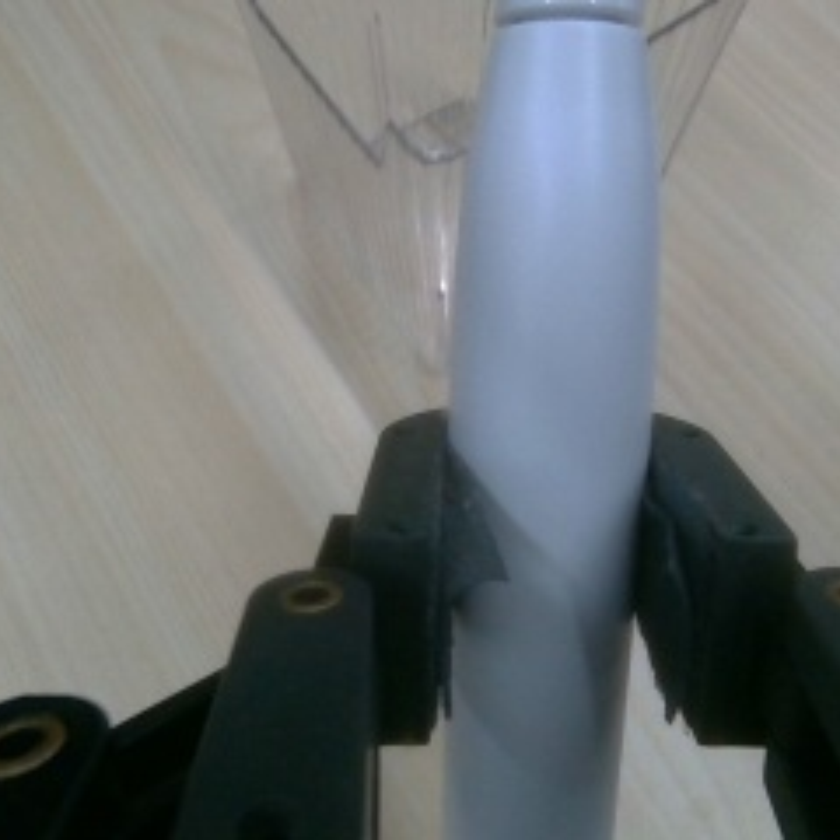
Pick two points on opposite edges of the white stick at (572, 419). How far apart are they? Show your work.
Actual span ≈ 2.1 cm
Edge pixels: (451, 418), (647, 421)
Span in the image = √((647 - 451)² + (421 - 418)²) = 196 px
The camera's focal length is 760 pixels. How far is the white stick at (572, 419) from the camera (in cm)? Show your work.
Distance = focal length · actual span / span in the image = 760 · 2.1 / 196 = 8.1 cm
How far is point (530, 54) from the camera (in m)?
0.075
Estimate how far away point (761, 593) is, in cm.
6.6
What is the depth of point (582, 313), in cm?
7.6
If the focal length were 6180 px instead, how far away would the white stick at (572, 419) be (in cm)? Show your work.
Distance = focal length · actual span / span in the image = 6180 · 2.1 / 196 = 66.2 cm
